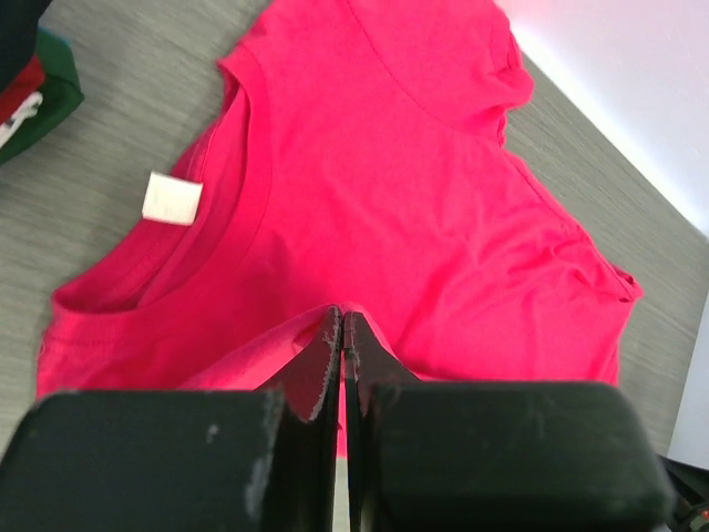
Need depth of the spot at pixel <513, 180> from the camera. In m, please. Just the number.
0.420

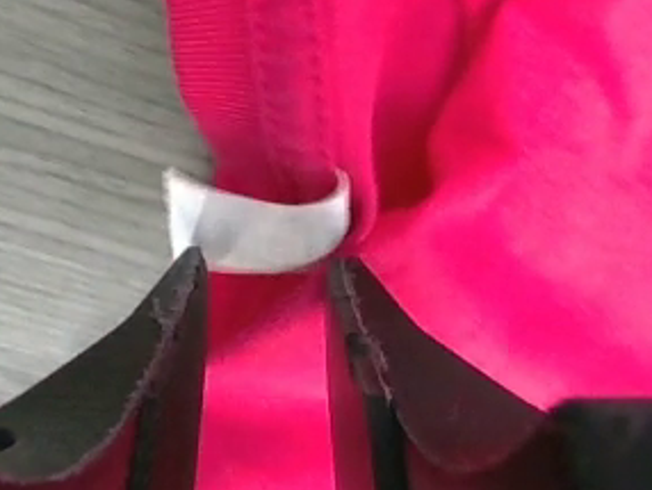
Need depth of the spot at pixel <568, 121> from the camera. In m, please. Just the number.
0.152

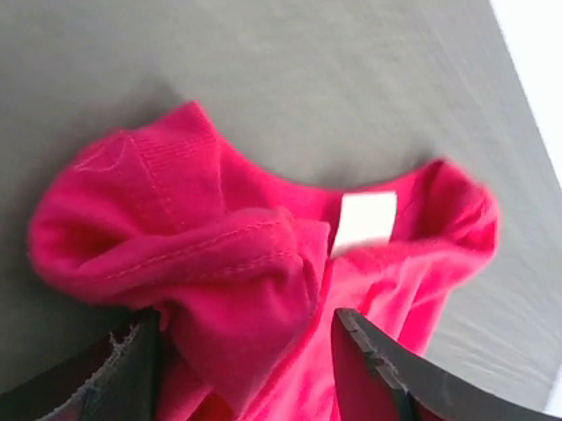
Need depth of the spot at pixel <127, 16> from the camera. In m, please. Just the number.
0.125

